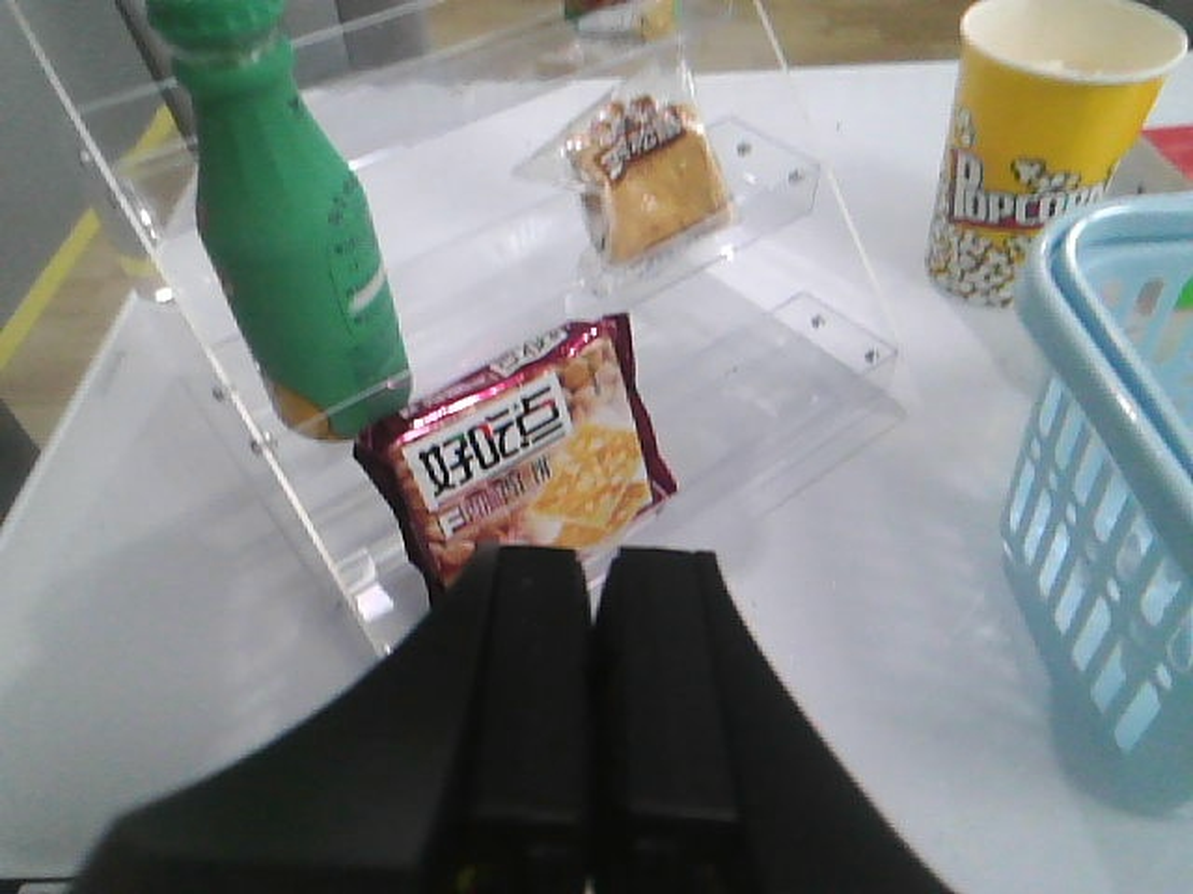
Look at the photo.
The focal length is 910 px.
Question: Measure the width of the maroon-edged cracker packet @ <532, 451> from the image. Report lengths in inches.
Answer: 5.3 in

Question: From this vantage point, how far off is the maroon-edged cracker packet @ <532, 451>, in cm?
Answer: 42.4 cm

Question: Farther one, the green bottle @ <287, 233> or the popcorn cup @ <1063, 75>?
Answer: the popcorn cup

